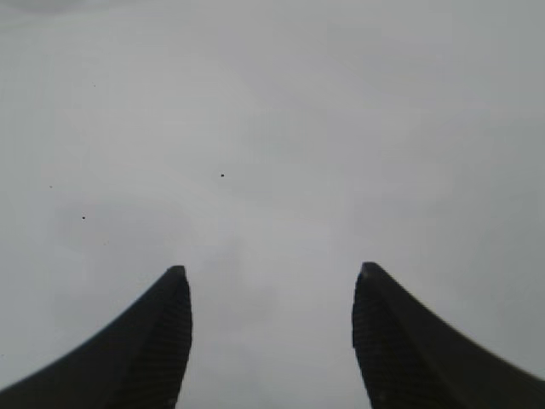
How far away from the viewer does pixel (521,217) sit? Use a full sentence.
Pixel (521,217) is at a depth of 30.4 centimetres.

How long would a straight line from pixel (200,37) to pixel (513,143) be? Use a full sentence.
The direct distance between pixel (200,37) and pixel (513,143) works out to 22.4 centimetres.

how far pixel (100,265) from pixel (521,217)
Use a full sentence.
Pixel (521,217) lies at a distance from pixel (100,265) of about 30.7 centimetres.

